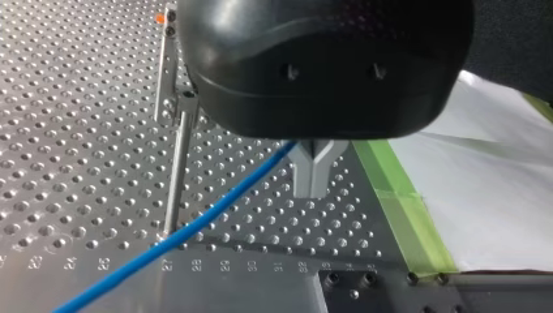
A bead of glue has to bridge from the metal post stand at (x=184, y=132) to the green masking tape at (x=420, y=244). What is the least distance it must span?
19 cm
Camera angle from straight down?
52 degrees
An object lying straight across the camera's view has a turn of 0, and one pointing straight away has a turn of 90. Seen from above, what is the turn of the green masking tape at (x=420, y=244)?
81 degrees
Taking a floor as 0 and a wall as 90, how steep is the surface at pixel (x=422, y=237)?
0 degrees
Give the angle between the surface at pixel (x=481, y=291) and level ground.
4 degrees
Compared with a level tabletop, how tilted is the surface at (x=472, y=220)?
2 degrees
